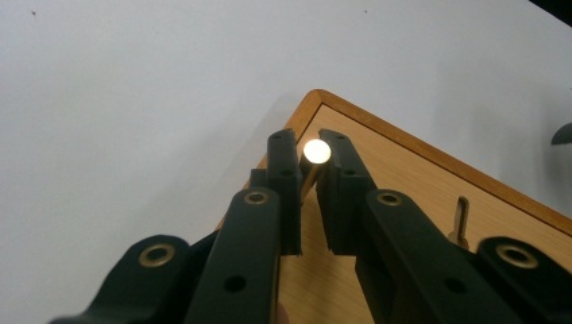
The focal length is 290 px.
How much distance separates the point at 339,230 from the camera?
0.083 metres

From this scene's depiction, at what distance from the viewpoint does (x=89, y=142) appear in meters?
0.125

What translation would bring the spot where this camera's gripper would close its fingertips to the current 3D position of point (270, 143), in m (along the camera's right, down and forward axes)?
(-0.010, -0.002, -0.008)

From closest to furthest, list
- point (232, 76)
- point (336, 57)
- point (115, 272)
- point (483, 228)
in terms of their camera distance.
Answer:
point (115, 272), point (483, 228), point (232, 76), point (336, 57)

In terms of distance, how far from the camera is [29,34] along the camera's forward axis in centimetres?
14.0

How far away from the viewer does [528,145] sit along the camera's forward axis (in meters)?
0.211

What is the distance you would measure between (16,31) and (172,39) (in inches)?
2.71

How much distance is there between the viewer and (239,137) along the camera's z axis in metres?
0.146

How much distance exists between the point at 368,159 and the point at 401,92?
0.287 ft

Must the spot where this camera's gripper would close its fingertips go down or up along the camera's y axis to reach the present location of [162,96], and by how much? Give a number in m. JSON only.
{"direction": "up", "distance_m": 0.028}

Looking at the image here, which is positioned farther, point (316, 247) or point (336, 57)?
point (336, 57)

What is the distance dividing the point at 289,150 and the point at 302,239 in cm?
3.8

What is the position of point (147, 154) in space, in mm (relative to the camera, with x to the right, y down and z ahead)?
(-61, -3, 130)

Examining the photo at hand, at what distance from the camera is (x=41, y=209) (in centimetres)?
10.9

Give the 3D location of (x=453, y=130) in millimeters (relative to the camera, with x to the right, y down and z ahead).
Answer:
(112, -21, 194)

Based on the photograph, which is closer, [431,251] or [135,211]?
[431,251]

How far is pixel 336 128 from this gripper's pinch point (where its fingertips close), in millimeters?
36

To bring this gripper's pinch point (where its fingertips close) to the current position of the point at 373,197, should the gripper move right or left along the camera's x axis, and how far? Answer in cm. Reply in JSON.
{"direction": "right", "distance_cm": 1.8}

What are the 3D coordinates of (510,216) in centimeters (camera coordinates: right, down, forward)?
(10.6, 2.6, 13.7)

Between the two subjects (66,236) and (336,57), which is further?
(336,57)

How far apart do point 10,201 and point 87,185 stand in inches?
0.96

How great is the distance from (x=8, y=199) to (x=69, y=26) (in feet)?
0.303

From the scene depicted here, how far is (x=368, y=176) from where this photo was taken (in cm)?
8.1

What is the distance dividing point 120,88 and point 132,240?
7.4 cm

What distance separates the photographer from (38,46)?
0.138 metres

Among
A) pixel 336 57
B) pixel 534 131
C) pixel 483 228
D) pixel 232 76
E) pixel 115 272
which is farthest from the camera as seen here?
pixel 534 131

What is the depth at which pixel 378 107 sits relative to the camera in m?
0.183
